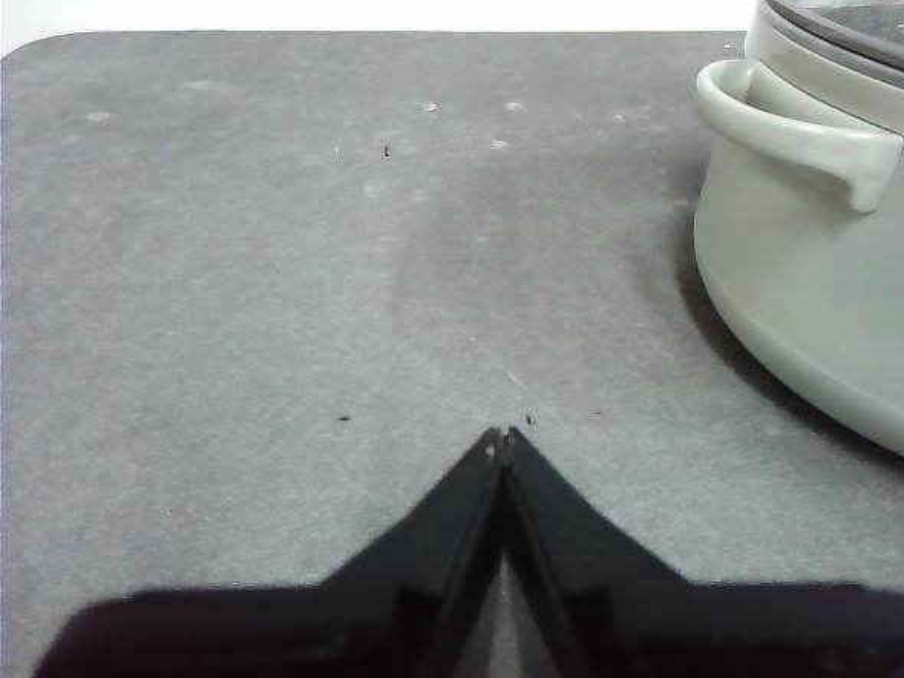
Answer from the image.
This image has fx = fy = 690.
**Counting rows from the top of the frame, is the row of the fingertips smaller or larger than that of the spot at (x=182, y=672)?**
smaller

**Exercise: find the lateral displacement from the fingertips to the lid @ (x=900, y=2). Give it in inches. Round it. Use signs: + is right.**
+7

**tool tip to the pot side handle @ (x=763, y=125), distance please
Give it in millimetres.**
134

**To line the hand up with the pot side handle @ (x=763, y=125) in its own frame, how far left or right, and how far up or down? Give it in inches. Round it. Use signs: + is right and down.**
[+3, -2]

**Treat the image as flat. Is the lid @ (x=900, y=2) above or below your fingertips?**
above

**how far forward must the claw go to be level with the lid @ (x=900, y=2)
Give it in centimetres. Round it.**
24

